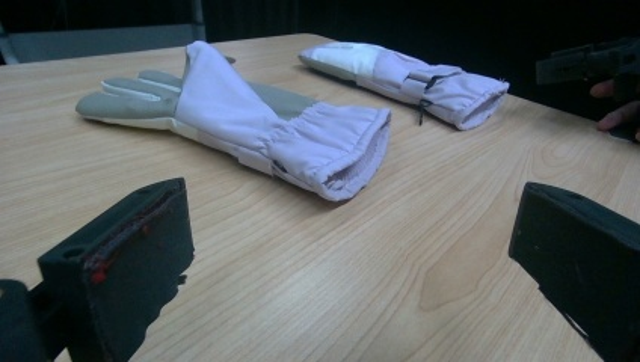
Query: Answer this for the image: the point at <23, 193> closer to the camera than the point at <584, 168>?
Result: yep
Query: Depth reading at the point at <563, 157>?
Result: The camera is 28.6 cm from the point at <563, 157>.
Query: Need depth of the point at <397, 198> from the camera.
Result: 22.0 cm or so.
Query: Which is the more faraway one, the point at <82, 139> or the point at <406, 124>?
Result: The point at <406, 124> is farther.
